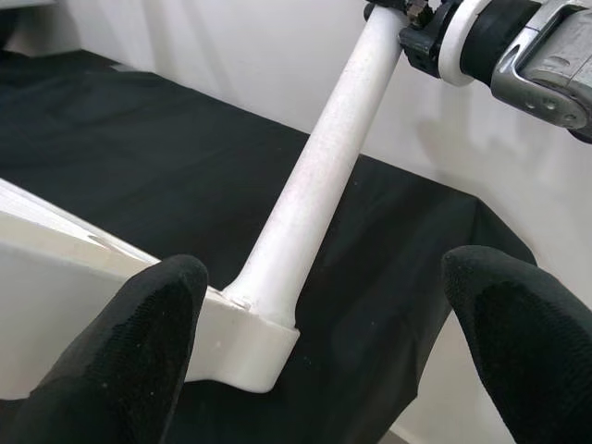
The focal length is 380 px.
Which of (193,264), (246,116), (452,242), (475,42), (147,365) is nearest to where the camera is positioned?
(147,365)

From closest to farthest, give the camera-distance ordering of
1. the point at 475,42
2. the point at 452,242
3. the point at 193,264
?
the point at 193,264 → the point at 475,42 → the point at 452,242

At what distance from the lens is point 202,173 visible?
483mm

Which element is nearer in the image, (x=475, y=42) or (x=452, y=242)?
(x=475, y=42)

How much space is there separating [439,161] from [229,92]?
1.140ft

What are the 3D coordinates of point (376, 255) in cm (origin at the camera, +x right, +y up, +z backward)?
(7.2, -3.2, -36.2)

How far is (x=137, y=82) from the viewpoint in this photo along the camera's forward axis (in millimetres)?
730

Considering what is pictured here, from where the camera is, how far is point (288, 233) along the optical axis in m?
0.263

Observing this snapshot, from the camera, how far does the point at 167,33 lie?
2.040ft

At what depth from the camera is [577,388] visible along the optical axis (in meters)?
0.061

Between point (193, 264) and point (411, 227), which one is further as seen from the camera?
point (411, 227)

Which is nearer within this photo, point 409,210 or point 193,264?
point 193,264

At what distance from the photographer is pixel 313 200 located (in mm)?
271

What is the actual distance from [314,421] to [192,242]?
0.210 meters

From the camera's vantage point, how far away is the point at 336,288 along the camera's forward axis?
332 millimetres

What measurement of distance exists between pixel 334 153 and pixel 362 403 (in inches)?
7.25

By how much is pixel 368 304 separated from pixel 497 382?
0.804ft

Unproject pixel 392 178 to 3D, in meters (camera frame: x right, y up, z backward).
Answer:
(0.111, 0.052, -0.455)

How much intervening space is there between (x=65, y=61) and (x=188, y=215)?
66.8 centimetres

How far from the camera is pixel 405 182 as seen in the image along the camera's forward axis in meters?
0.450

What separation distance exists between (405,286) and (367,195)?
131mm

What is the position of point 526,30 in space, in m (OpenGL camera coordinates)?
(0.132, 0.112, -0.220)

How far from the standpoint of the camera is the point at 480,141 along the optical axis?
42.6cm
